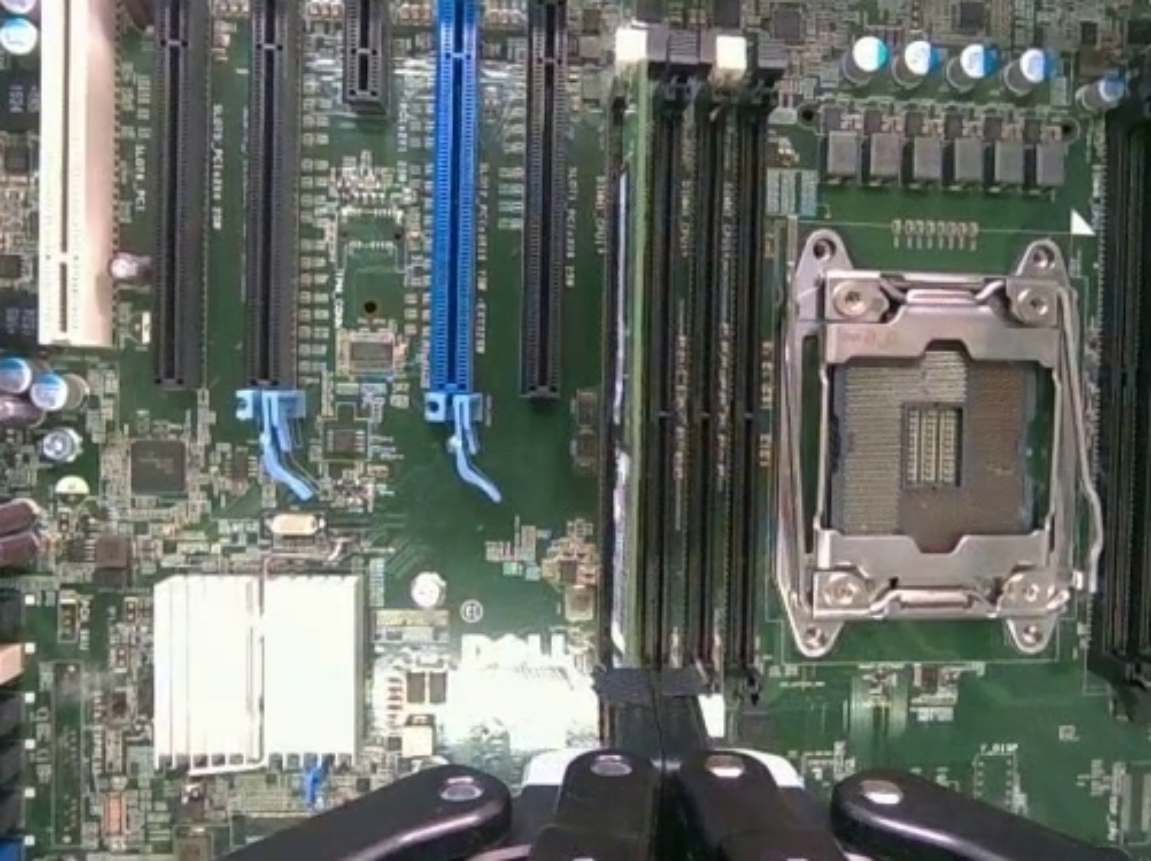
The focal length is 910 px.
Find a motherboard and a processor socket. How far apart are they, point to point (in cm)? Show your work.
Motherboard: at (524, 274), depth: about 21.1 cm
Processor socket: at (931, 474), depth: about 22.0 cm
Difference across the image: about 10.9 cm
Depth difference = 22.0 - 21.1 = 0.9 cm
Total distance = sqrt(difference across the image^2 + depth difference^2) = sqrt(10.9^2 + 0.9^2) = 10.9 cm
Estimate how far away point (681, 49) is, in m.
0.196
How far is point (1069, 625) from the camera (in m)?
0.226
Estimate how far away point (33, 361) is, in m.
0.199
